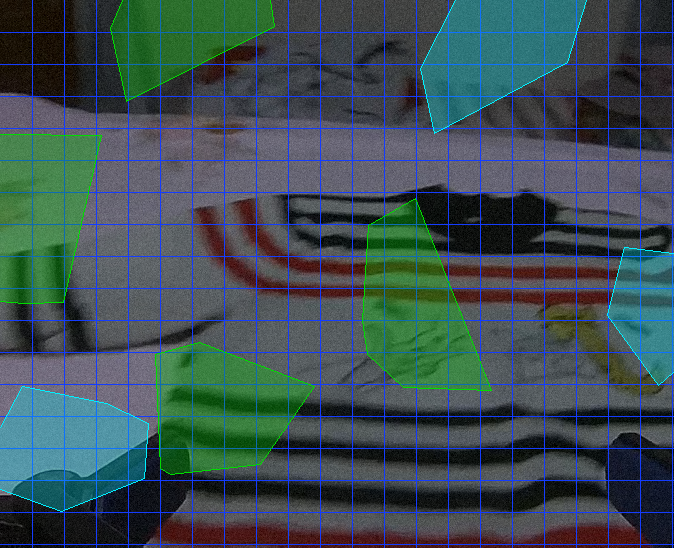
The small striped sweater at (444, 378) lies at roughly 0.413 metres from the camera.
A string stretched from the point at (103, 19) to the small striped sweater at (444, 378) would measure 1.926 metres.
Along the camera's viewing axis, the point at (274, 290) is 0.493 metres out.
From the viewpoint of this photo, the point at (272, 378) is 0.409 metres away.
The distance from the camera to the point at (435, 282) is 0.512 metres.
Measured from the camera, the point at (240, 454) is 0.351 metres away.
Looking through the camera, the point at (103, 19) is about 1.881 metres away.
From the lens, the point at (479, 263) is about 0.537 metres away.
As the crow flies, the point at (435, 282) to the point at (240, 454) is 0.231 metres.
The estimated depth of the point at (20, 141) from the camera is 0.721 metres.
